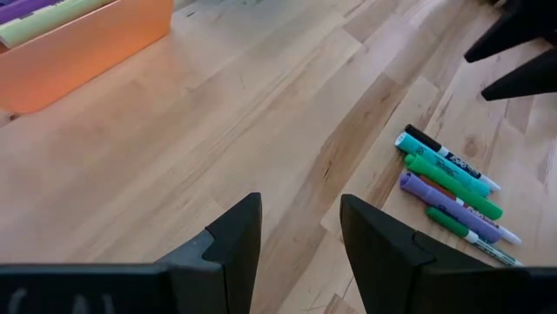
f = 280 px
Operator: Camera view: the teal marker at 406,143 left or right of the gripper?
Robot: Easy: right.
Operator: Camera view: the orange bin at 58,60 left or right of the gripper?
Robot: Easy: left.
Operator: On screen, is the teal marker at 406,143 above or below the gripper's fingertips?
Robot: The teal marker at 406,143 appears above the gripper's fingertips in the picture.
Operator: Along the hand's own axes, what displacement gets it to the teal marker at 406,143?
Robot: Move 5.2 in to the right, 1.4 in down and 8.2 in forward.
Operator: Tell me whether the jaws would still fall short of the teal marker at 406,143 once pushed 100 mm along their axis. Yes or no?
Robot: yes
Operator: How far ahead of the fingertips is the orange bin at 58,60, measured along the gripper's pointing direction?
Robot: 5.1 in.
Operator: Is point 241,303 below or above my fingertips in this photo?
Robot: Point 241,303 appears below the fingertips in the photo.
